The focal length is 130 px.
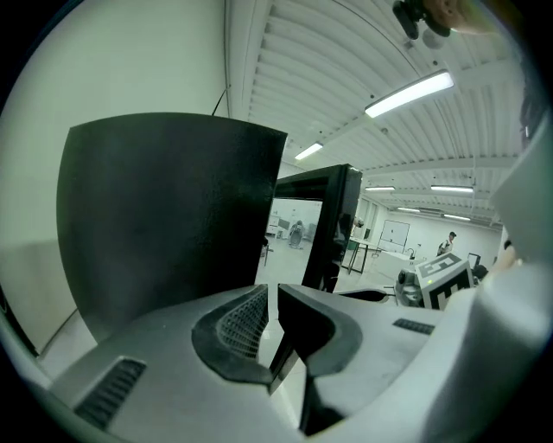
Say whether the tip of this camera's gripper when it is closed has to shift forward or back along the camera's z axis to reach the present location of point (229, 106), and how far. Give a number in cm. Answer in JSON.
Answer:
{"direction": "forward", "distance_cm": 175.3}

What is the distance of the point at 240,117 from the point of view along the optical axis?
7.507ft

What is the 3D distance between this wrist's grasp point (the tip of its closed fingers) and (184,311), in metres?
0.08

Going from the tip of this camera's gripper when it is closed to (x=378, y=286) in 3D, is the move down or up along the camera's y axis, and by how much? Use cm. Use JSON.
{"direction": "down", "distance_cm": 5.2}

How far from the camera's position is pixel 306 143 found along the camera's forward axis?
3.35 m

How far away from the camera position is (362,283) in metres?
2.25

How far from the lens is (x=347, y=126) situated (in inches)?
80.41

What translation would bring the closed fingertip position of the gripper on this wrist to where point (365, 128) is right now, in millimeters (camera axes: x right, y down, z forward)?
(1771, -1888, 1845)

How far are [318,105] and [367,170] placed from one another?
2.94m

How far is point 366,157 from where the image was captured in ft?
9.73

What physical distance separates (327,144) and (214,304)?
355.5cm

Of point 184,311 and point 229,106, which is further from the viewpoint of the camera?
point 229,106

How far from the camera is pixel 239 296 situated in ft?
0.30

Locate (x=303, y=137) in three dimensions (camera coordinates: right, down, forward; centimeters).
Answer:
(73.3, -221.2, 305.2)

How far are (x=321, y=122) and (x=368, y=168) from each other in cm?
243.4

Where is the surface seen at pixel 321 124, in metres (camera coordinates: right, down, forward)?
(0.984, -2.078, 2.334)

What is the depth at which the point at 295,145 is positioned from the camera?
3639 millimetres

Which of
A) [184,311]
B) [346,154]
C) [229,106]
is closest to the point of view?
[184,311]

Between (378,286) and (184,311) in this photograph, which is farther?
(378,286)

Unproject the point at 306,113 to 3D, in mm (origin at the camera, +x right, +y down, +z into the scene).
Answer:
(609, -2149, 2144)

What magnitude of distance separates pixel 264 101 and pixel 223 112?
0.87 metres

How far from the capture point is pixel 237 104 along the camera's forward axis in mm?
1821

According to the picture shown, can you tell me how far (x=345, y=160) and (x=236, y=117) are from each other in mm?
3306

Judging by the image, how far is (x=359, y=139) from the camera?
2.39 meters

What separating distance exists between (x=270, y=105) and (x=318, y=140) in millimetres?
1556

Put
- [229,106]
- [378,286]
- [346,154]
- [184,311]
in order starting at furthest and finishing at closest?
[346,154] → [229,106] → [378,286] → [184,311]
